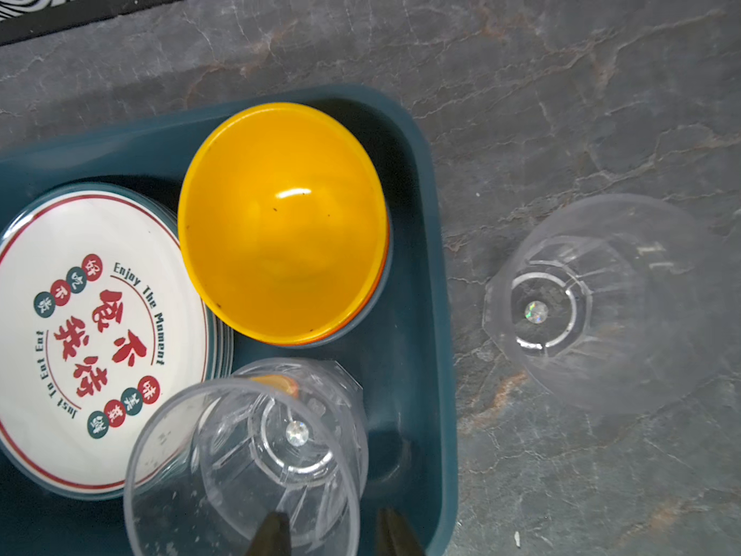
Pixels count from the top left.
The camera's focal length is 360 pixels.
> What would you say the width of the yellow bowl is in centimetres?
11.0 cm.
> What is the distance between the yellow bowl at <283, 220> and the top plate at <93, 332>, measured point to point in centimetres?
16.6 cm.
